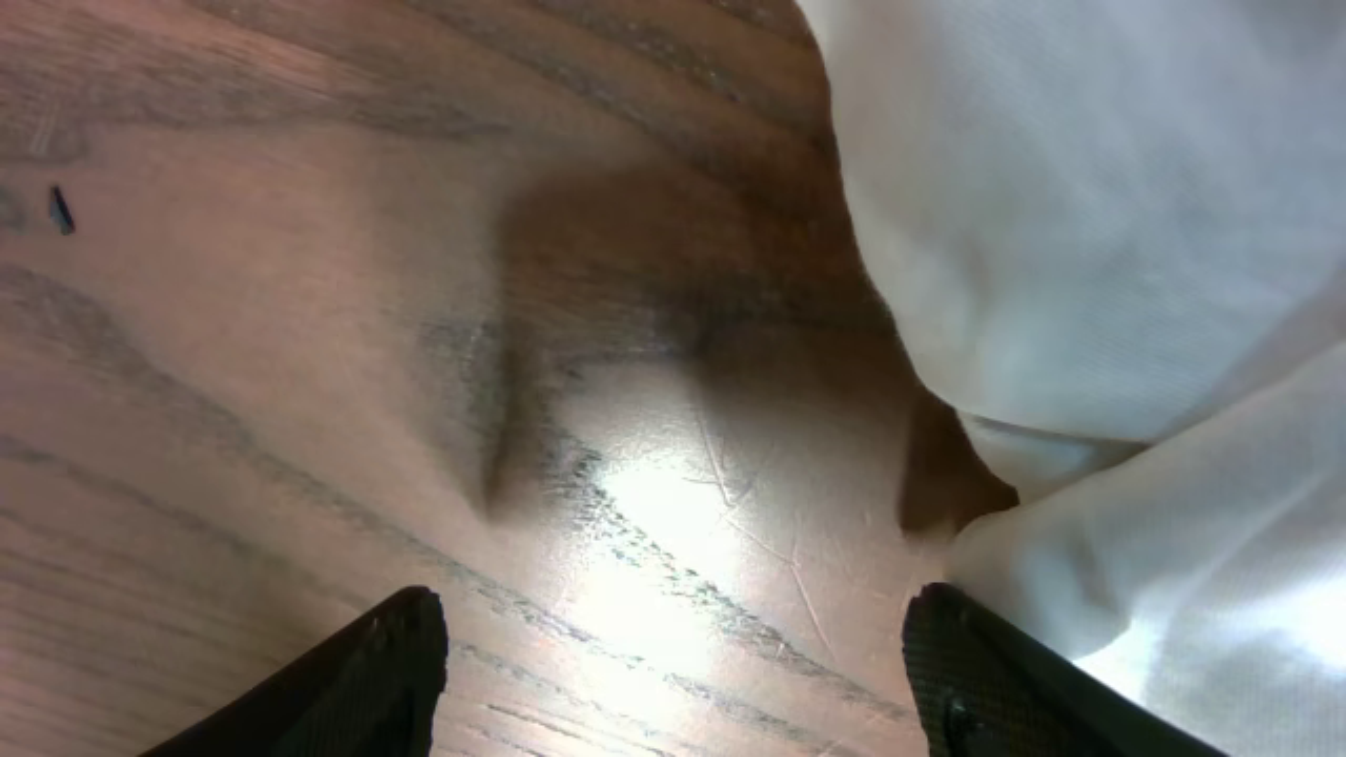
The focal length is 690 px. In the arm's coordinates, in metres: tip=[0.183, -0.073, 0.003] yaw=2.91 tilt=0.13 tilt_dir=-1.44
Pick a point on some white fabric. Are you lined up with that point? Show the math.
White fabric: pixel (1096, 144)
Where the gripper would land: (677, 549)
Offset right in the image ≈ 0.051 m
Offset up in the image ≈ 0.064 m
Image right, in the arm's axes = (cos(yaw), sin(yaw)) = (cos(2.91), sin(2.91)) = (-0.973, 0.230)
Image up, in the arm's axes = (-sin(yaw), cos(yaw)) = (-0.230, -0.973)
Move = offset right × image right + offset up × image up = 0.051 × (-0.973, 0.230) + 0.064 × (-0.230, -0.973) = (-0.064, -0.051) m
New position = tip + move = (0.183, -0.073) + (-0.064, -0.051) = (0.119, -0.124) m
Distance to move = √((-0.064)² + (-0.051)²) = 0.082 m
Lined up (within 0.02 m)? 0.082 ≥ 0.02, so no
